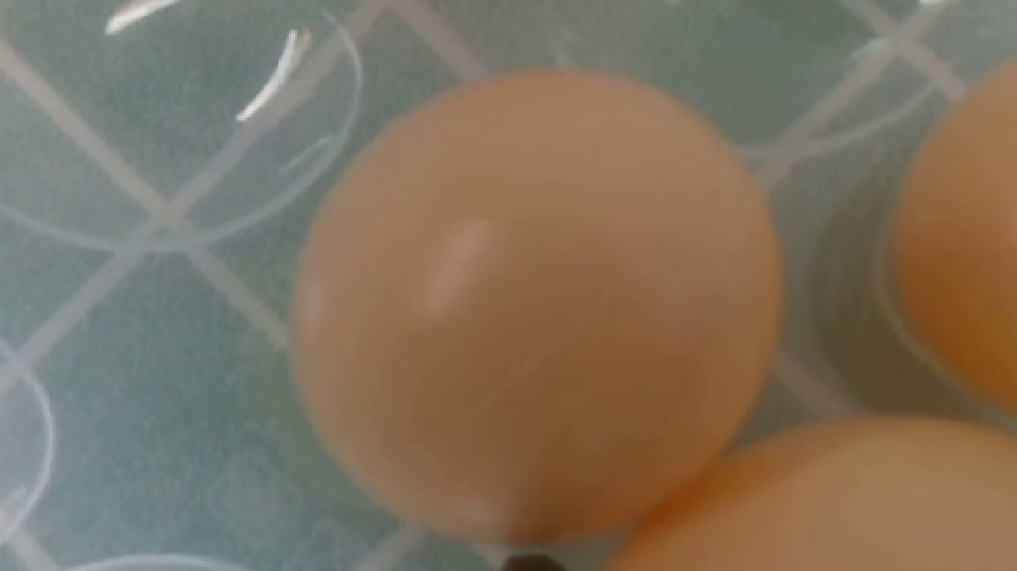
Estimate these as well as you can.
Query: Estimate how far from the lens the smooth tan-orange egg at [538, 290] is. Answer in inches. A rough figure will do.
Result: 4
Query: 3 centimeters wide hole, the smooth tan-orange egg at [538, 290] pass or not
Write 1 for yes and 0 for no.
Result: 0
